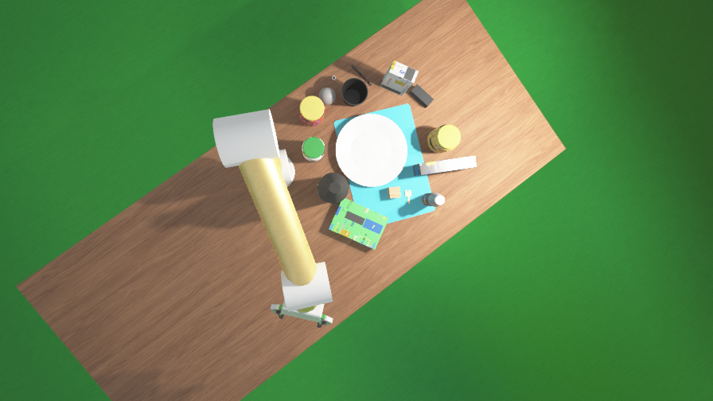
### Find the distance between the jar at [311, 110] and the camera. Give it in metres.
1.26 metres

### The spot at pixel [17, 58] from the bottle at [432, 200], distance (metres)?
2.04 metres

### For this image, is the spot at pixel [17, 58] less than 3 metres away from the camera?
yes

### Which of the two, the spot at pixel [301, 69] or the spot at pixel [375, 147], is further from the camera?
the spot at pixel [301, 69]

### Judging from the image, how far is the box at [444, 165] from the spot at pixel [364, 92] (metres)?
0.36 metres

### How far is the box at [444, 165] from where the picture was taken (metres)?
1.33 metres

### how far away is the bottle at [432, 200] from the camera in this shot
Give it in metres.
1.30 metres

### What is the depth value of the spot at pixel [657, 103] (metres)?
2.28 metres

